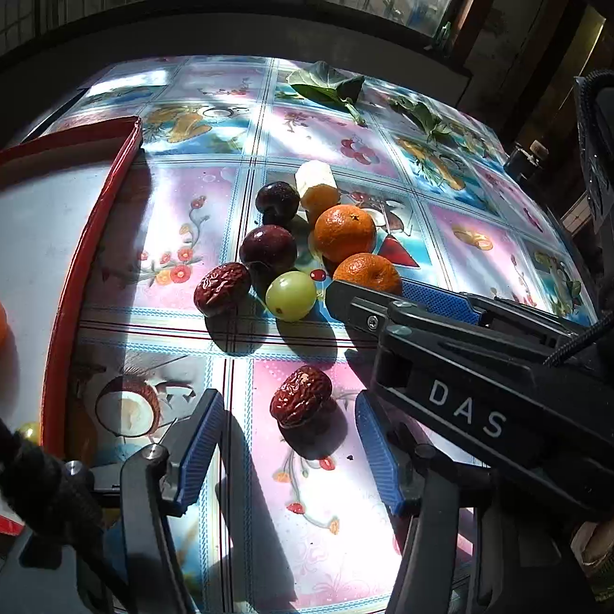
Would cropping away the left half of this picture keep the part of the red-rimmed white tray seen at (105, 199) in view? no
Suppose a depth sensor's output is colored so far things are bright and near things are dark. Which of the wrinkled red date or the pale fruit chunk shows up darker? the wrinkled red date
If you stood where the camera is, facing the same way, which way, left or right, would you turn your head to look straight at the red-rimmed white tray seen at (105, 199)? left
